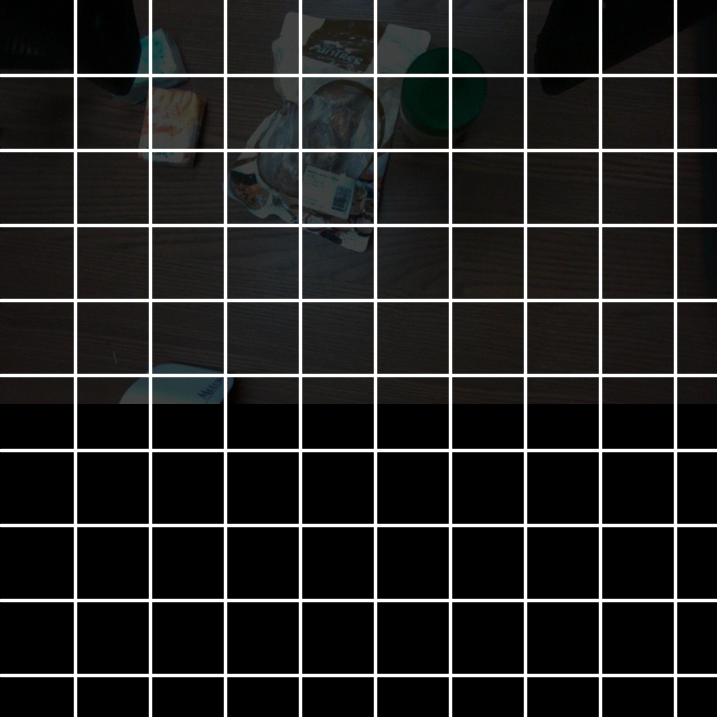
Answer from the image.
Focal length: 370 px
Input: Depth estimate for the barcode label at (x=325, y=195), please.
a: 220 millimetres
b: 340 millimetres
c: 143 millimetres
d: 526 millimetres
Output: b: 340 millimetres
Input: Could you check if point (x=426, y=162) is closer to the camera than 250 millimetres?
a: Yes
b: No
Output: b: No
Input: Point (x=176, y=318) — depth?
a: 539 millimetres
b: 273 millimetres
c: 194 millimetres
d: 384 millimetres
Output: d: 384 millimetres
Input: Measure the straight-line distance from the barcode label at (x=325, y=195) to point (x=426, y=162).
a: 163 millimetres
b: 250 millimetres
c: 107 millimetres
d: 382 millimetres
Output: c: 107 millimetres
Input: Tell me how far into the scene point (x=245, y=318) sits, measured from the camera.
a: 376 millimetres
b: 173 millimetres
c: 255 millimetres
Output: a: 376 millimetres
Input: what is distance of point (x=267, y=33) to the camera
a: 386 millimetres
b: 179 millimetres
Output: a: 386 millimetres
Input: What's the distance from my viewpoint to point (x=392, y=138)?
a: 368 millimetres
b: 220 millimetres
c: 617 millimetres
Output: a: 368 millimetres
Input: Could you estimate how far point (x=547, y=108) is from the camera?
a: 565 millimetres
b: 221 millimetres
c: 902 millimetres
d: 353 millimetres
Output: d: 353 millimetres
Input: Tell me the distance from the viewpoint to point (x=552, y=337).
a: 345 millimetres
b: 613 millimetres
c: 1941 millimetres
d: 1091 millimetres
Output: a: 345 millimetres
